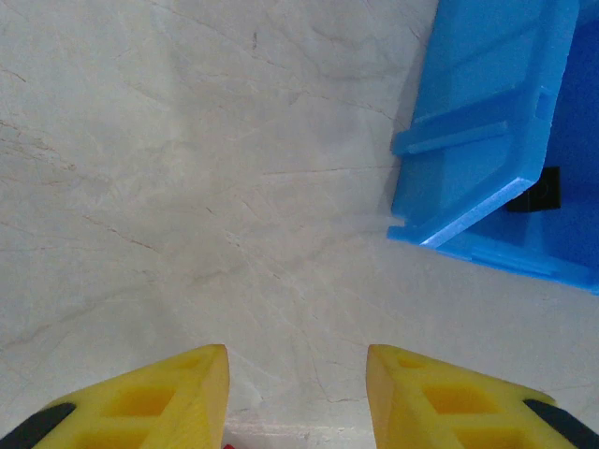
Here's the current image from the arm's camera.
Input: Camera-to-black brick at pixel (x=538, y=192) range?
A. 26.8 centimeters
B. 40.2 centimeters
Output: A. 26.8 centimeters
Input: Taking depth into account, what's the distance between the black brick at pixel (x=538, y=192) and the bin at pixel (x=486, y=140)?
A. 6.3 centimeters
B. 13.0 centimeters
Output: B. 13.0 centimeters
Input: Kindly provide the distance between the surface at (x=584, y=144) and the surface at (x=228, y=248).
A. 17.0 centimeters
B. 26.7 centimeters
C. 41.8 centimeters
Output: B. 26.7 centimeters
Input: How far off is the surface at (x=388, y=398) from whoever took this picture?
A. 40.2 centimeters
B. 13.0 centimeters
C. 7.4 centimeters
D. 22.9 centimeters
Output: C. 7.4 centimeters
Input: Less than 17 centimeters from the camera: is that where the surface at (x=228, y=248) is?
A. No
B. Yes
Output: A. No
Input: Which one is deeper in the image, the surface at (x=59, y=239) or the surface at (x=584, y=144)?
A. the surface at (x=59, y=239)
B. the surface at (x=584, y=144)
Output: B. the surface at (x=584, y=144)
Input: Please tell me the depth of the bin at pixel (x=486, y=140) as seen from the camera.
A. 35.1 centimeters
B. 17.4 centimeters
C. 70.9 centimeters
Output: B. 17.4 centimeters
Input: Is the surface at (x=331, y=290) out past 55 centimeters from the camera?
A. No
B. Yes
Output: A. No
